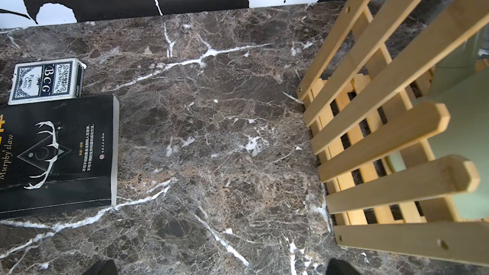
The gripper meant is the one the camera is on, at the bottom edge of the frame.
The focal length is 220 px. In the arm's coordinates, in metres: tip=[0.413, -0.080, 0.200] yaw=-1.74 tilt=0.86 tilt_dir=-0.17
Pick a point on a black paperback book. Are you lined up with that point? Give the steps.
Black paperback book: pixel (33, 162)
Going straight down, the gripper lands at: (219, 251)
Gap right in the image ≈ -0.239 m
Gap up in the image ≈ 0.098 m
Image right, in the arm's axes = (cos(yaw), sin(yaw)) = (cos(-1.74), sin(-1.74)) = (-0.168, -0.986)
Image up, in the arm's axes = (-sin(yaw), cos(yaw)) = (0.986, -0.168)
Move = gap right · image right + gap up · image up = -0.239 · (-0.168, -0.986) + 0.098 · (0.986, -0.168) = (0.137, 0.219) m
Goal = tip + move = (0.413, -0.080) + (0.137, 0.219) = (0.550, 0.139) m
Length of the move = √(0.137² + 0.219²) = 0.258 m
Lined up (within 0.02 m)? 0.258 ≥ 0.02, so no
